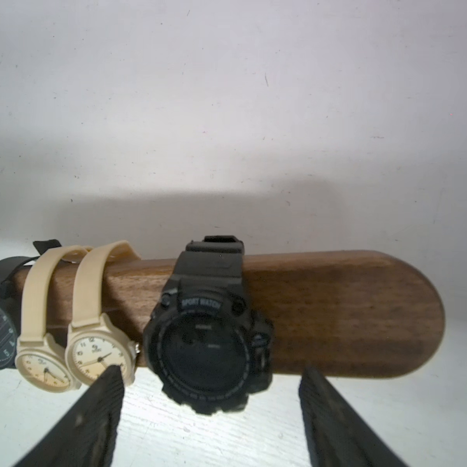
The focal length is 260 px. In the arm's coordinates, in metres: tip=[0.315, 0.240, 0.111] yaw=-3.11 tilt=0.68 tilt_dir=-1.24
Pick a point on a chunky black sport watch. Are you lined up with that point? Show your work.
Chunky black sport watch: pixel (205, 351)
Going straight down, the gripper lands at: (215, 371)
Error right in the picture ≈ -0.004 m
Error up in the picture ≈ 0.007 m
Picture right, in the arm's axes = (cos(yaw), sin(yaw)) = (cos(-3.11), sin(-3.11)) = (-1.000, -0.032)
Picture up, in the arm's axes = (-sin(yaw), cos(yaw)) = (0.032, -1.000)
Move = error right × picture right + error up × picture up = -0.004 × (-1.000, -0.032) + 0.007 × (0.032, -1.000) = (0.004, -0.007) m
Target = tip + move = (0.315, 0.240) + (0.004, -0.007) = (0.319, 0.233) m
Length of the move = √(0.004² + (-0.007)²) = 0.008 m
Lined up (within 0.02 m)? 0.008 < 0.02, so yes
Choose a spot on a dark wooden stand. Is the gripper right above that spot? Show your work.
Dark wooden stand: pixel (336, 316)
Going straight down, the gripper lands at: (215, 371)
Error right in the picture ≈ 0.050 m
Error up in the picture ≈ 0.020 m
Picture right, in the arm's axes = (cos(yaw), sin(yaw)) = (cos(-3.11), sin(-3.11)) = (-1.000, -0.032)
Picture up, in the arm's axes = (-sin(yaw), cos(yaw)) = (0.032, -1.000)
Move = error right × picture right + error up × picture up = 0.050 × (-1.000, -0.032) + 0.020 × (0.032, -1.000) = (-0.049, -0.022) m
Target = tip + move = (0.315, 0.240) + (-0.049, -0.022) = (0.266, 0.218) m
Length of the move = √((-0.049)² + (-0.022)²) = 0.054 m
Lined up (within 0.02 m)? 0.054 ≥ 0.02, so no
